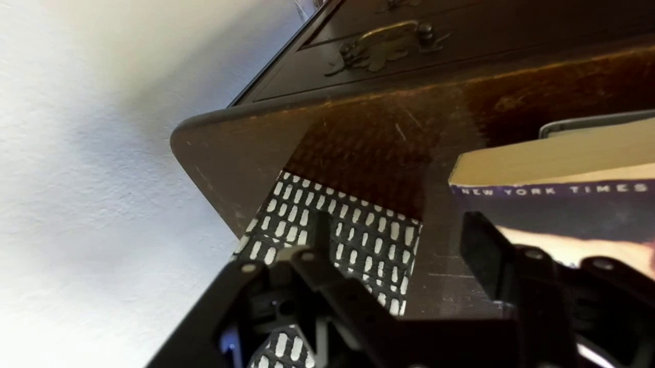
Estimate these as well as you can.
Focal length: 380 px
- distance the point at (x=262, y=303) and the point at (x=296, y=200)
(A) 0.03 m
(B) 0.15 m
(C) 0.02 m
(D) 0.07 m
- (B)
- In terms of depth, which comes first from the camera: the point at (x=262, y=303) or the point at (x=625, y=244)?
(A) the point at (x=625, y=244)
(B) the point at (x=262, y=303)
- (B)
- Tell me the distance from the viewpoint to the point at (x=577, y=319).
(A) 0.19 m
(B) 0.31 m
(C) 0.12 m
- (C)
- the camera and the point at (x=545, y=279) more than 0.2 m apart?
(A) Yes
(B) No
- (B)
